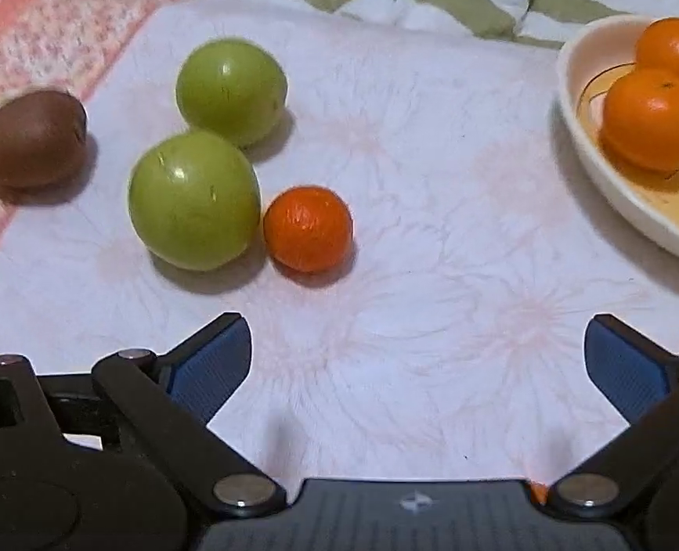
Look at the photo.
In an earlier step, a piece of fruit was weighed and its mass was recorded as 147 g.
How far does the camera sit from the point at x=299, y=464 in cm? A rough figure will do.
Approx. 21 centimeters
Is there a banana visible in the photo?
No, there is no banana visible in the photo.
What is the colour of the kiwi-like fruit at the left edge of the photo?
The fruit at the left edge is brown.
What depth does the camera see the oval dish at x=641, y=218 at in cm? A rough figure will do.
Approx. 24 centimeters
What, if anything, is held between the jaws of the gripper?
Nothing
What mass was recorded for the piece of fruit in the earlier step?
147 g
How much distance separates the camera from the loose mandarin at x=306, y=228 in cm? A rough figure will do.
Approx. 23 centimeters
What's the additional depth of the point at x=215, y=30 compared with the glossy round green apple at x=195, y=199 in cm? A rough figure will do.
Approx. 12 centimeters
